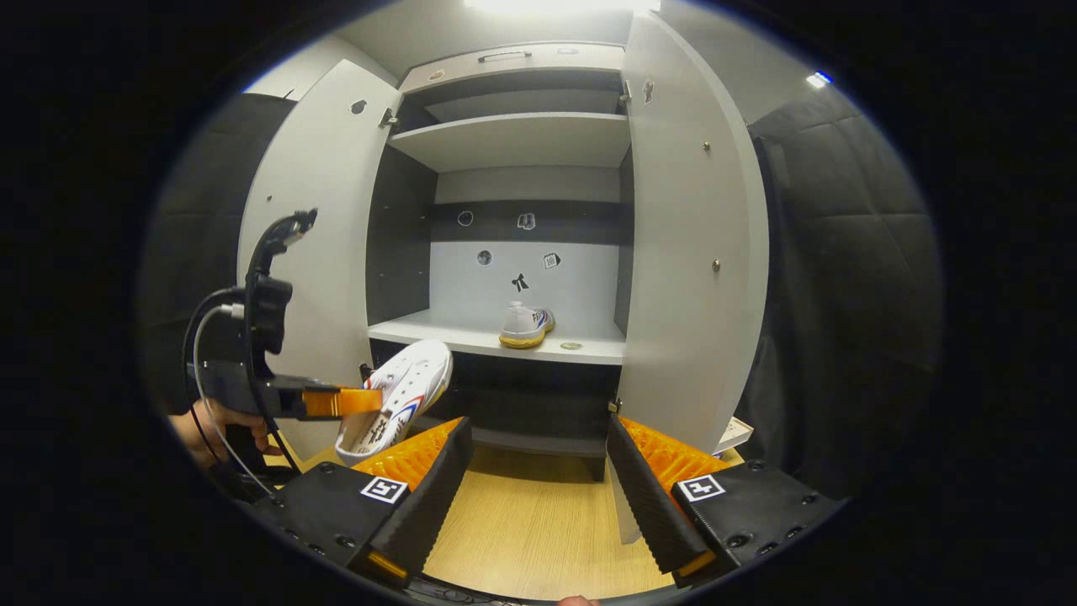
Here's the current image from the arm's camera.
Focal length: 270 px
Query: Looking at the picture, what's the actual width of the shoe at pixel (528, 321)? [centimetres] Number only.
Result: 6.6
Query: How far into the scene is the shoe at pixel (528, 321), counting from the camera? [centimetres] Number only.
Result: 39.8
